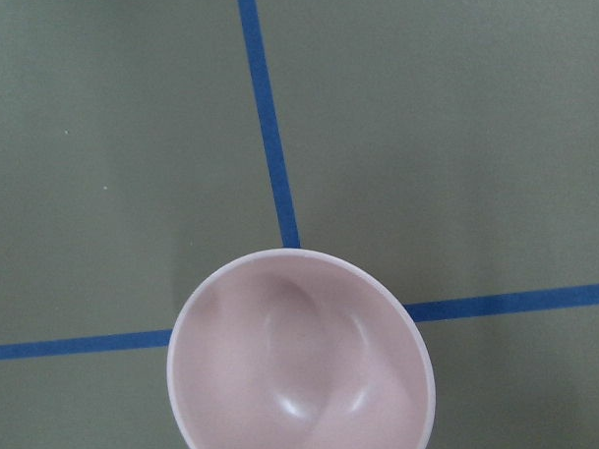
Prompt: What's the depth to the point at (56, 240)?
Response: Approximately 31.8 centimetres.

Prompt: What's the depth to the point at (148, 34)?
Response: Approximately 29.7 centimetres.

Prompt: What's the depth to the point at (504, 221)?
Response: Approximately 25.2 centimetres.

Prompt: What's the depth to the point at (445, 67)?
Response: Approximately 25.6 centimetres.

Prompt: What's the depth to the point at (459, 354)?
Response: Approximately 26.1 centimetres.

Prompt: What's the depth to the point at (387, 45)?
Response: Approximately 26.4 centimetres.

